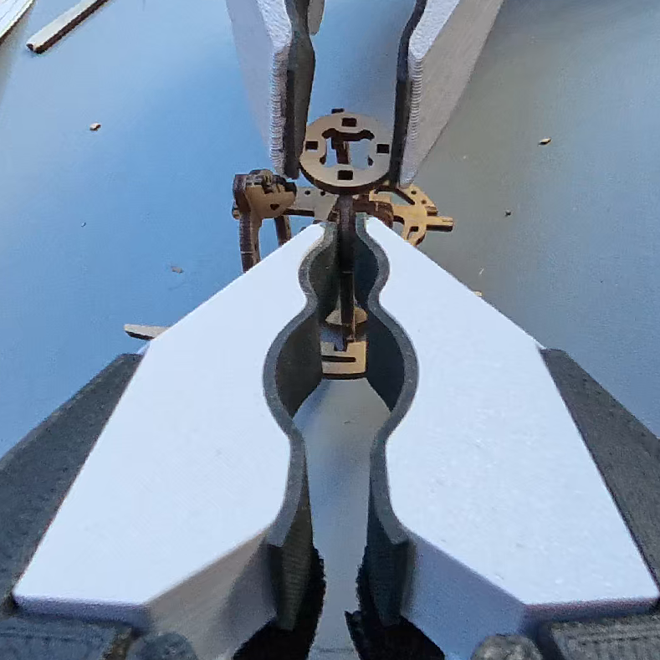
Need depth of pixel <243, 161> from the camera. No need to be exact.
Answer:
About 23 cm
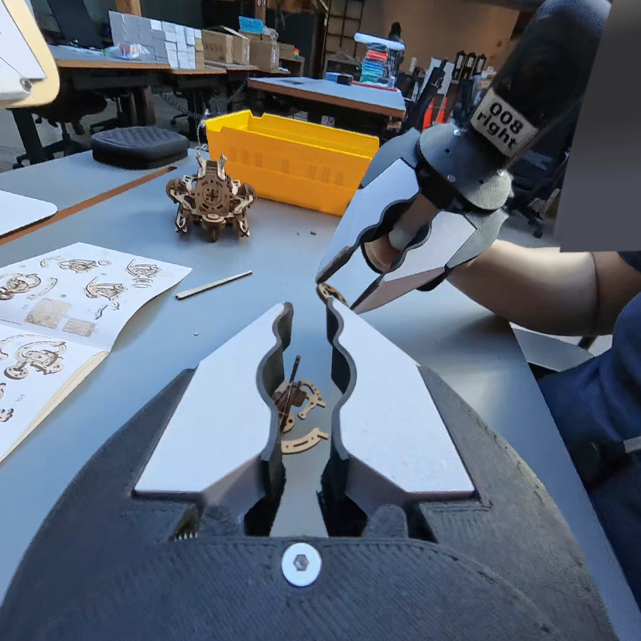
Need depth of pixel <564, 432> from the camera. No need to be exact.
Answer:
About 29 cm
